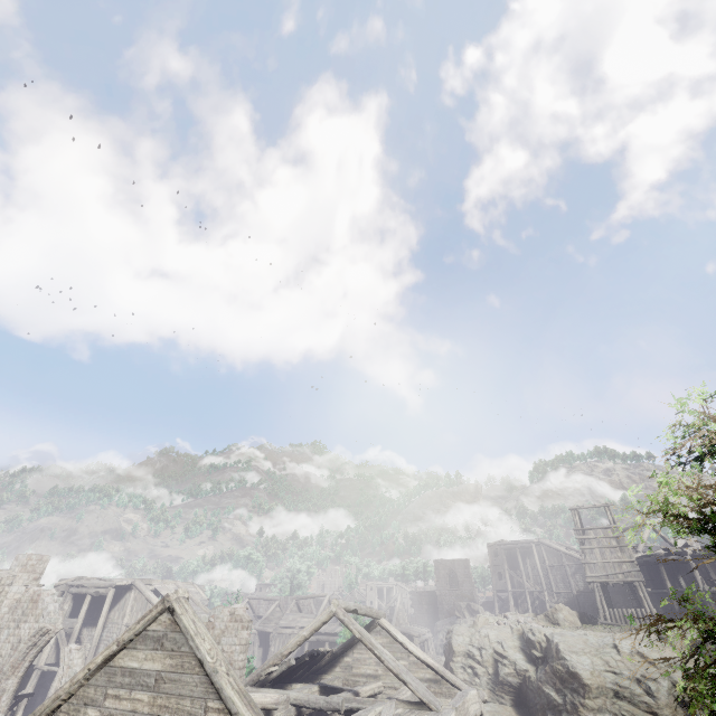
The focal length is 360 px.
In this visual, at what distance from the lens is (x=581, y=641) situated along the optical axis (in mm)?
21594

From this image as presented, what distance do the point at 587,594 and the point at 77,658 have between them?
49864 mm

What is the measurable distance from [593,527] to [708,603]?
891cm

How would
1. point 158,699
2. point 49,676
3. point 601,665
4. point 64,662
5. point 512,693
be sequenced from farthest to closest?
point 49,676, point 512,693, point 601,665, point 64,662, point 158,699

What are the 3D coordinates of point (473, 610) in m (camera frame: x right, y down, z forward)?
(14.70, 32.02, 45.44)

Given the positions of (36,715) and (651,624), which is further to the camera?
(36,715)

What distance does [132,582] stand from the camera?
3114 cm

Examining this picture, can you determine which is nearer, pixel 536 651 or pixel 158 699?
pixel 158 699

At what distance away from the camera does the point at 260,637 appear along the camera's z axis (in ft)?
139

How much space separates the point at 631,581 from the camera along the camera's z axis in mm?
26875

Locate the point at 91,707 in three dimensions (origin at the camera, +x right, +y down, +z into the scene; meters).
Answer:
(-6.18, 8.10, 8.30)

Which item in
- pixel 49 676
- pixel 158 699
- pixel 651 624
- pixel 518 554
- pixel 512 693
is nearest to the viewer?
pixel 651 624

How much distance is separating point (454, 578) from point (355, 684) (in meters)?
55.9

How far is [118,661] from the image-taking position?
28.3ft

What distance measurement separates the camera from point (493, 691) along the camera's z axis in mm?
22703

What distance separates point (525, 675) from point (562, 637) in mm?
3295

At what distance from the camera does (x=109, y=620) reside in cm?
3034

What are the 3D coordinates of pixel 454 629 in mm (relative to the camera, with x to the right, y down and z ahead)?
(7235, 20283, 26766)

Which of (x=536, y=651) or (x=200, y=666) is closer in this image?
(x=200, y=666)

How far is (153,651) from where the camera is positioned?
8.38 meters

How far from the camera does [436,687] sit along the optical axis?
16.4 metres

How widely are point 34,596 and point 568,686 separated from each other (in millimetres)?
30606

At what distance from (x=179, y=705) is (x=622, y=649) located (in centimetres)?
2481
